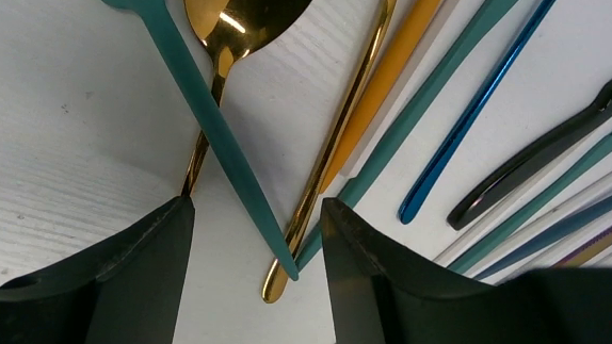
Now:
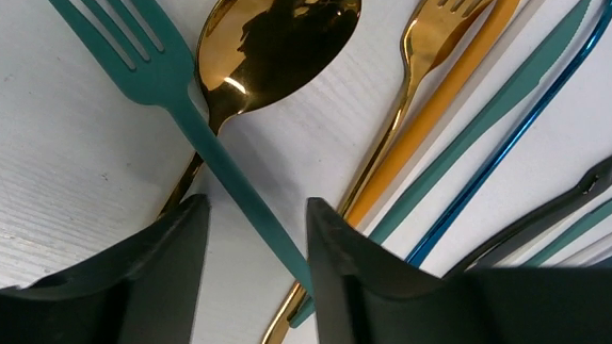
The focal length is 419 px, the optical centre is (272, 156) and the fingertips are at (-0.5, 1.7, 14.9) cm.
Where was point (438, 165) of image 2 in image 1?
[433, 82]
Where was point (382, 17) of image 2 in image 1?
out of view
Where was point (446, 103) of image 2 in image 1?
[434, 6]
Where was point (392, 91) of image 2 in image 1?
out of view
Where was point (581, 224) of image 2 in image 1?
[601, 147]
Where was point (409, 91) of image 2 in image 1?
out of view
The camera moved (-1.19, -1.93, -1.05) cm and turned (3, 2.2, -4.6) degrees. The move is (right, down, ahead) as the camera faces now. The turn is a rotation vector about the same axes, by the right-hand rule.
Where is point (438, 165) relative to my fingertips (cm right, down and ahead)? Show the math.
Match in image 1: (433, 82)
Lens distortion: small
Corrected for the turn = (433, 82) rotated by (-3, -2.2, 4.6) degrees = (418, 117)
Parallax in y = 117 − 165 = -48 px
Pixels from centre = 117 − 156 = -39 px
Depth = (focal length × move down − pixels from centre × move ahead) ÷ parallax = (419 × (-1.93) − (-39) × (-1.05)) ÷ (-48) = (-808.67 − 40.95) ÷ (-48) = -849.62 ÷ (-48) = 17.7 cm
Right of the camera = (x − centre x) × depth ÷ focal length = (438 − 272) × 17.7 ÷ 419 = 7.0 cm
Down from the camera = (y − centre y) × depth ÷ focal length = (165 − 156) × 17.7 ÷ 419 = 0.4 cm
Offset = (right, down, depth) − fingertips = (7.0, 0.4, 17.7) − (-0.5, 1.7, 14.9) = (7.5, -1.3, 2.8) cm
Is that point where the fingertips would close? no
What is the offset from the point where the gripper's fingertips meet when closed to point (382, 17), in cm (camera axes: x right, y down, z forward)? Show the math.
Match in image 1: out of view, so can't triangulate
Depth by eye ≈ 13.4 cm
Right of the camera = (x − centre x) × depth ÷ focal length = (382 − 272) × 13.4 ÷ 419 = 3.5 cm
Down from the camera = (y − centre y) × depth ÷ focal length = (17 − 156) × 13.4 ÷ 419 = -4.4 cm
Offset = (right, down, depth) − fingertips = (3.5, -4.4, 13.4) − (-0.5, 1.7, 14.9) = (4.0, -6.1, -1.5) cm
Is that point where the fingertips would close? no
